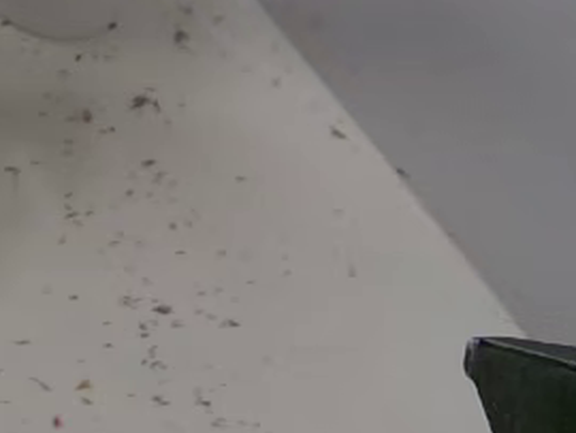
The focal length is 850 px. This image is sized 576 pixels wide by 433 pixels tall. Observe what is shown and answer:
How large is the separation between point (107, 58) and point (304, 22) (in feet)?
0.42

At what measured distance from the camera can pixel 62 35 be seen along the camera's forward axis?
1.230 feet

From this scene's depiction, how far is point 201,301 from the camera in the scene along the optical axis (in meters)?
0.34

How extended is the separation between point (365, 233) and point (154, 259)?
0.379 feet

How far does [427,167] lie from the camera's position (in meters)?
0.46

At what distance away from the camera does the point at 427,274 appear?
0.42 metres

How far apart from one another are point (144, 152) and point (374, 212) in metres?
0.12

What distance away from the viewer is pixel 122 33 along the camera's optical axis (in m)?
0.40

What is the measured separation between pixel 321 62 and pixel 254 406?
208mm

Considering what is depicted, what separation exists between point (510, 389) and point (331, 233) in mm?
305

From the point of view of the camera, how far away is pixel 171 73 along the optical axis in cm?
40.3

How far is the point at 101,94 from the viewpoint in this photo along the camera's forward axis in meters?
0.38

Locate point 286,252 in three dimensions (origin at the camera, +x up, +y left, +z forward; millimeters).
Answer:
(-16, 1, 382)

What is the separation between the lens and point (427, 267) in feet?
1.39

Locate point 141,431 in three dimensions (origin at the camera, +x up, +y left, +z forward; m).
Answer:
(-0.079, 0.053, 0.300)

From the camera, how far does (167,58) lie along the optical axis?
0.41 metres

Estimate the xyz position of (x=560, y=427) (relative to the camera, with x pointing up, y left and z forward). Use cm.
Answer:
(-2.2, -2.7, 8.9)
